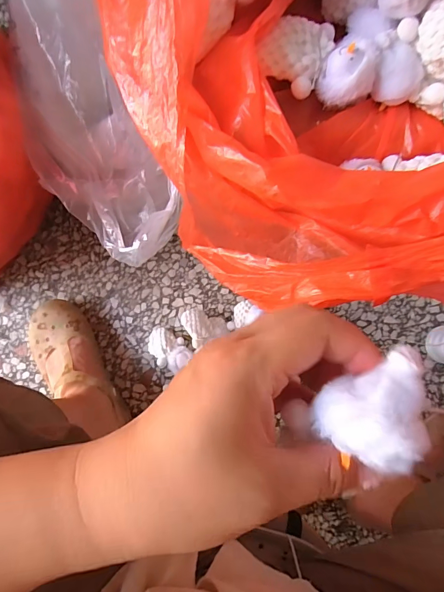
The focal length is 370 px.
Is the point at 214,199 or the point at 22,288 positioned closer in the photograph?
the point at 214,199

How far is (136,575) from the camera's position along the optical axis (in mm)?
262

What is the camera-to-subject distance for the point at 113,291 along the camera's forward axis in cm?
60.0

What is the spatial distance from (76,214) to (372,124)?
0.32m

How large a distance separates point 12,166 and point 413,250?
41.9 cm

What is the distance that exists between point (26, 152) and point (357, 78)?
1.194ft

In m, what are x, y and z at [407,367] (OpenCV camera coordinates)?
(0.066, 0.026, 0.134)

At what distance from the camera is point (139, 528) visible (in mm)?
122

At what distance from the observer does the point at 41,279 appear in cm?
60.3

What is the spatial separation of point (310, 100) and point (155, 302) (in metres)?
0.40

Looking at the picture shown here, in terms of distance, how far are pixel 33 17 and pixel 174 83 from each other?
0.32 metres

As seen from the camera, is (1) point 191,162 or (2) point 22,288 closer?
(1) point 191,162

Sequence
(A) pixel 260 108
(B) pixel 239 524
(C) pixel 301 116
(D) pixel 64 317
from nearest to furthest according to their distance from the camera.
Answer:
(B) pixel 239 524 < (A) pixel 260 108 < (C) pixel 301 116 < (D) pixel 64 317

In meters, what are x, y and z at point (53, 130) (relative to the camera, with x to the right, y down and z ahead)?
(-0.192, -0.190, 0.427)

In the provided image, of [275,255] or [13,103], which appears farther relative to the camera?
[13,103]

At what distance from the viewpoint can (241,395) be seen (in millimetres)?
130

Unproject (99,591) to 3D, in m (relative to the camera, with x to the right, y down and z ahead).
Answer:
(-0.087, 0.210, 0.266)

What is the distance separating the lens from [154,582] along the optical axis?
0.859ft

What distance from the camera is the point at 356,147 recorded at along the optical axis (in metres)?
0.26

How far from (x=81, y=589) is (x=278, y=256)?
0.27 m

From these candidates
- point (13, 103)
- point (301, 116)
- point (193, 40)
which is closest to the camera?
point (193, 40)

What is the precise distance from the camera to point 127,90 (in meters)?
0.23

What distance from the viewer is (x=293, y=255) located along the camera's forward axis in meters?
0.25
